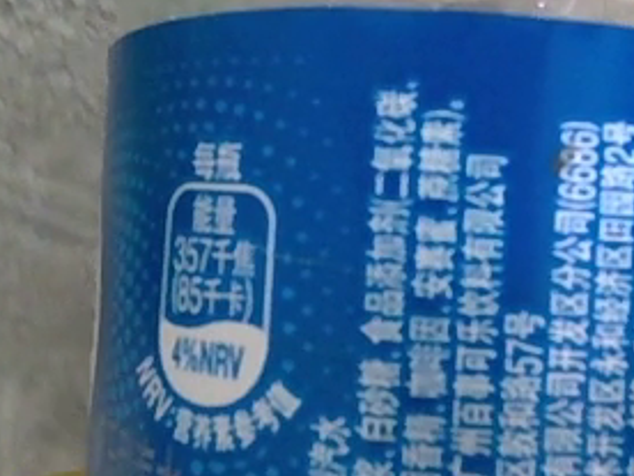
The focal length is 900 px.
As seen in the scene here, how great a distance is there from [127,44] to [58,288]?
1.93 inches

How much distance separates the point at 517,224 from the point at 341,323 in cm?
1.3

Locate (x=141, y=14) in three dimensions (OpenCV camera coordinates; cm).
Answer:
(-2.0, -2.5, 10.3)

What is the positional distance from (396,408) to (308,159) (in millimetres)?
17

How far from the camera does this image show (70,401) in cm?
11.2

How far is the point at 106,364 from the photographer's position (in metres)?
0.07

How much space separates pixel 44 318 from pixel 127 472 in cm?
4.9

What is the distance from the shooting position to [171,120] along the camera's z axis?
0.210 ft

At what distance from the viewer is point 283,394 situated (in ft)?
0.19

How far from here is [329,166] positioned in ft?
0.19

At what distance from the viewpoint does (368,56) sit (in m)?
0.06

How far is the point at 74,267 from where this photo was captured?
0.11m

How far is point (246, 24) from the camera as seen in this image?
0.197ft

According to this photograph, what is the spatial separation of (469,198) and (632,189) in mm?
11

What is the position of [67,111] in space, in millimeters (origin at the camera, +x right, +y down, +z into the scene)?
(-30, -15, 108)

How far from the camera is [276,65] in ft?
0.19

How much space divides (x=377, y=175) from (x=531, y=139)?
1.0 centimetres

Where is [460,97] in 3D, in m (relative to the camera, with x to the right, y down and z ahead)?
(0.009, -0.009, 0.056)
